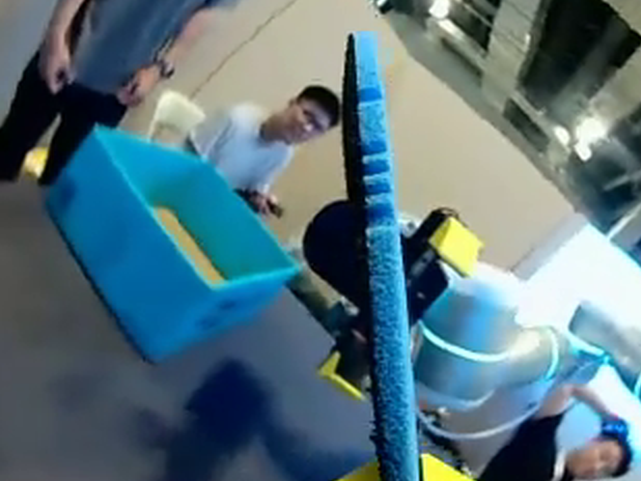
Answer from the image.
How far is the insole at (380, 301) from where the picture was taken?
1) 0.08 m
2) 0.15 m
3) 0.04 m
1
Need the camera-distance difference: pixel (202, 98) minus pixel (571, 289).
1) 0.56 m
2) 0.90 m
1
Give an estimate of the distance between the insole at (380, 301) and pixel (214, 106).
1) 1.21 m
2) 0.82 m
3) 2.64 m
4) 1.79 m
3
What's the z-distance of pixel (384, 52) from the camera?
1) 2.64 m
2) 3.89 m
1
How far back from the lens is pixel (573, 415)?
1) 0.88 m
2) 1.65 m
2
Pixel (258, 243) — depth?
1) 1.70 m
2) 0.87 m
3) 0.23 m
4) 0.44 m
2
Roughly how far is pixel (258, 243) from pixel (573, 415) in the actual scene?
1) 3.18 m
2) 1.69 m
2
